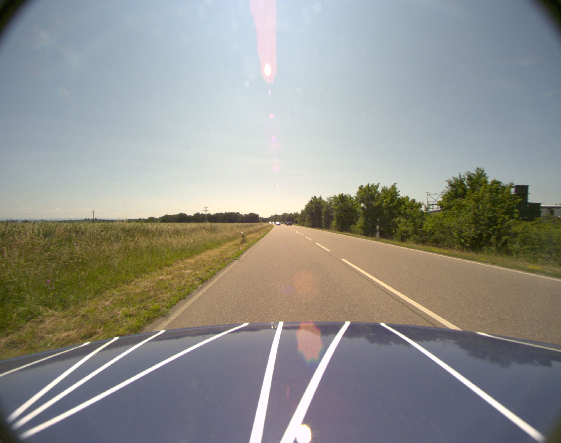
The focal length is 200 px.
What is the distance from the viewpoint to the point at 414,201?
26207mm

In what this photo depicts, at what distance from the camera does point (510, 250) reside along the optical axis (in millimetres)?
7805

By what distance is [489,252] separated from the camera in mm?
8835

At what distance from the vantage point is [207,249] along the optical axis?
456 inches

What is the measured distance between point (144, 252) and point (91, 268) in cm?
226

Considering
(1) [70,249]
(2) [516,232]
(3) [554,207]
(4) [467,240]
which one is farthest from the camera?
(3) [554,207]

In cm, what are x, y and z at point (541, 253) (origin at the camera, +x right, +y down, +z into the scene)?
(942, 109, 714)

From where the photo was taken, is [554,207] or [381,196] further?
[554,207]

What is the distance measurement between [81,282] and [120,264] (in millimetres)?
1696

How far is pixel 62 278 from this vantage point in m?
4.89

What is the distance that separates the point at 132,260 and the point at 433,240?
14643mm

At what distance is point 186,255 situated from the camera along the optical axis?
30.2ft

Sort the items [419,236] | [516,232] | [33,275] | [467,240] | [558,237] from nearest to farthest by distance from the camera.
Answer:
[33,275]
[558,237]
[516,232]
[467,240]
[419,236]

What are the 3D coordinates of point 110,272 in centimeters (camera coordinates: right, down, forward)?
(-487, 139, 560)

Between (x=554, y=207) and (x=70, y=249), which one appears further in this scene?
(x=554, y=207)

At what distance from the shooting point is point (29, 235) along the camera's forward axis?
19.9ft

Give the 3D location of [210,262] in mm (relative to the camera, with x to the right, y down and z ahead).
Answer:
(-3207, 1736, 8822)

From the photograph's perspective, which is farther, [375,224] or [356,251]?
[375,224]

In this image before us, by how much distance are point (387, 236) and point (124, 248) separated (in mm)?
17449

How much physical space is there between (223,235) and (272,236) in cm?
651

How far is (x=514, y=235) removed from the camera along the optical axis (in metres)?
8.36

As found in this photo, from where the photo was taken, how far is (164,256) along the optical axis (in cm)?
769

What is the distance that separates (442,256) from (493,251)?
8.25 feet
